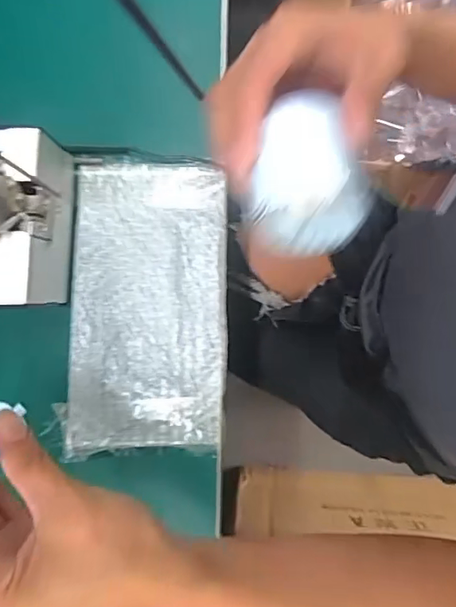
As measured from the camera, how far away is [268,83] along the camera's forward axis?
0.24 meters

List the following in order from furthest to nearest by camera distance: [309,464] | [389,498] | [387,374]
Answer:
[309,464] > [389,498] > [387,374]

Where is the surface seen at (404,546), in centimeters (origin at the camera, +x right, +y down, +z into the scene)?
(12.6, 16.3, 37.9)

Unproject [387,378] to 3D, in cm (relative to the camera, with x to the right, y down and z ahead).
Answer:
(16.4, 6.9, 52.0)

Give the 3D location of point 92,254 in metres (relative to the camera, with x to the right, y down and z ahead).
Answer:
(-0.109, -0.045, 0.414)

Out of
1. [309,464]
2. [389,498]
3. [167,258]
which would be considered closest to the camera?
[167,258]

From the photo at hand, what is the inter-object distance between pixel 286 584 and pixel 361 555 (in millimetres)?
63

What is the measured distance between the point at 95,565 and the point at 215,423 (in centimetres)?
14.4

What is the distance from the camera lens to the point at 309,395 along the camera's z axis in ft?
1.82

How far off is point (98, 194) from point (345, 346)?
1.004 ft

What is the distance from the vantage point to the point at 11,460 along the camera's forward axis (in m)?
0.29

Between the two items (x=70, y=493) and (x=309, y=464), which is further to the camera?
(x=309, y=464)

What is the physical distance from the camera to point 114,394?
41.4 cm

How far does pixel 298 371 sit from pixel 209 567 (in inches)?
10.57

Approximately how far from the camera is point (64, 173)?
410 mm

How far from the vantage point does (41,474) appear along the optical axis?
11.64 inches

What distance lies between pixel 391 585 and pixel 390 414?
198mm

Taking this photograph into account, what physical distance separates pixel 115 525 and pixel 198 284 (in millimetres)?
173

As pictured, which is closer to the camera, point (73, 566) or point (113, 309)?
point (73, 566)

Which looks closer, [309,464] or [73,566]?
[73,566]

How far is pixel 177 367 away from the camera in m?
0.41

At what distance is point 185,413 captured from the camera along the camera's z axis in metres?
0.41

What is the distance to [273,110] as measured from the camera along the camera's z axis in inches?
9.32
